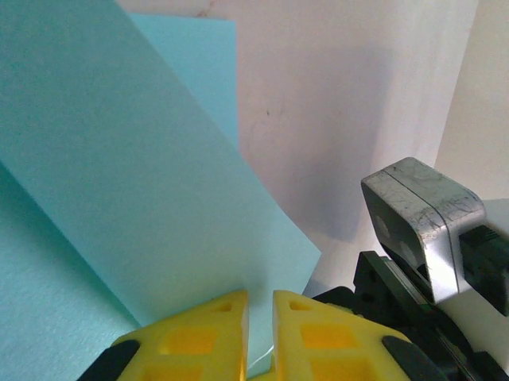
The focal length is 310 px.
State whether the sky-blue paper @ (131, 168) appears left or right of the gripper.
left
Estimate depth: the sky-blue paper @ (131, 168). Report lengths in cm. Digits only.
6.2
